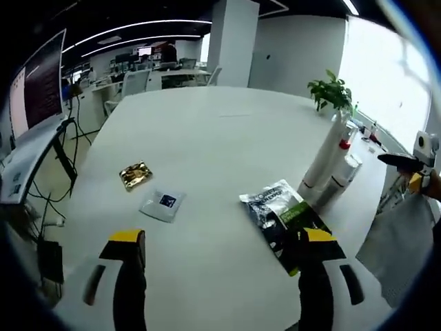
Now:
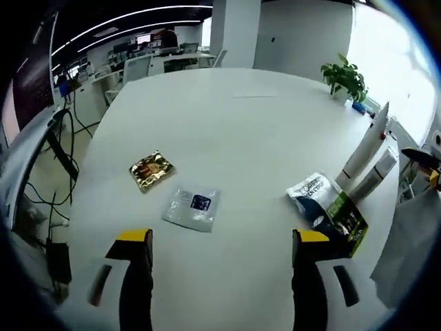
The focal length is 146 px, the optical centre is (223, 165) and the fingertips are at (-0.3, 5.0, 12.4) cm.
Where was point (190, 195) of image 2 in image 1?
[161, 194]
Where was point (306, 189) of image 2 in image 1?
[260, 197]
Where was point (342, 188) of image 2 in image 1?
[303, 198]
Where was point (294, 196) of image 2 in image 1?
[247, 201]
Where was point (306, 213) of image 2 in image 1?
[257, 217]
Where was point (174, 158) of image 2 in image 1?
[154, 167]
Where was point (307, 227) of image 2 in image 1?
[257, 228]
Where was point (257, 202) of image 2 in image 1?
[214, 204]
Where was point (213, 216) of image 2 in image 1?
[175, 212]
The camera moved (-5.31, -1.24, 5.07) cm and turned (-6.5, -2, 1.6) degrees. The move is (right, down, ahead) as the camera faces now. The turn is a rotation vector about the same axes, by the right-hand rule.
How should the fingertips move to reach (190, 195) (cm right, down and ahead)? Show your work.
Match in image 1: (161, 194)
Lens distortion: too large to triangulate
Depth by eye ~ 19.1 cm
Right of the camera ~ -4.5 cm
Down from the camera ~ 4.0 cm
Offset = (right, down, depth) - fingertips = (-4.5, 4.0, 19.1) - (-0.3, 5.0, 12.4) = (-4.2, -1.0, 6.7) cm
Would the fingertips close on that exact spot? no
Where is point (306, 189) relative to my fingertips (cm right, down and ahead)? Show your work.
Match in image 1: (260, 197)
Lens distortion: too large to triangulate
Depth by eye ~ 20.1 cm
Right of the camera ~ 13.1 cm
Down from the camera ~ 3.9 cm
Offset = (right, down, depth) - fingertips = (13.1, 3.9, 20.1) - (-0.3, 5.0, 12.4) = (13.4, -1.1, 7.7) cm
Would the fingertips close on that exact spot? no
